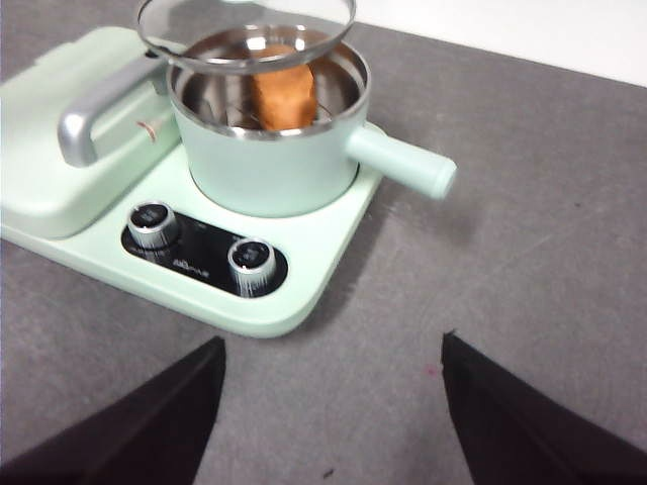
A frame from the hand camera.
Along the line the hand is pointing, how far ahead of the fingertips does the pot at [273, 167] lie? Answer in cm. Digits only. 22.3
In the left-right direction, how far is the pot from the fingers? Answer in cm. left 4.3
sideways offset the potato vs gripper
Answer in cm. left 3.9
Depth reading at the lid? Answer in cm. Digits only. 39.7
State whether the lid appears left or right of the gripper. left
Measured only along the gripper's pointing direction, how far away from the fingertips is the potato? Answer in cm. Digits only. 26.4
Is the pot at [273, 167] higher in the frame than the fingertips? yes
